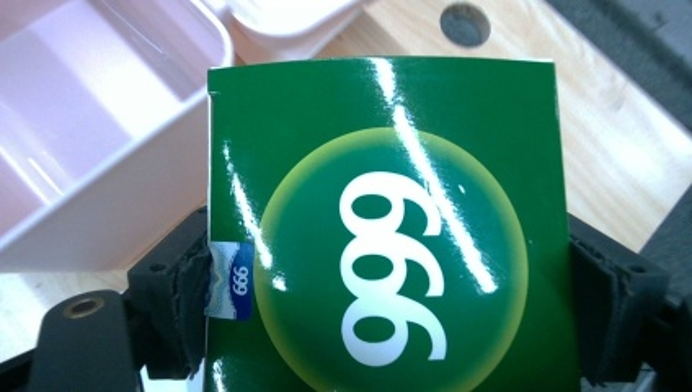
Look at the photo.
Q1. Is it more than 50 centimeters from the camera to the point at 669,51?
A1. yes

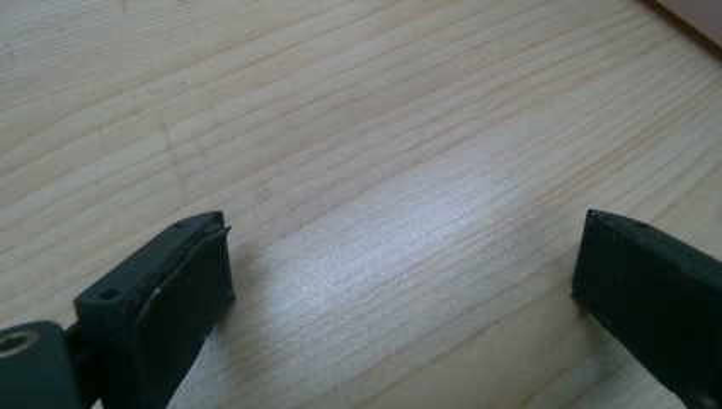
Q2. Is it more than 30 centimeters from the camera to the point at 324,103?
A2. no

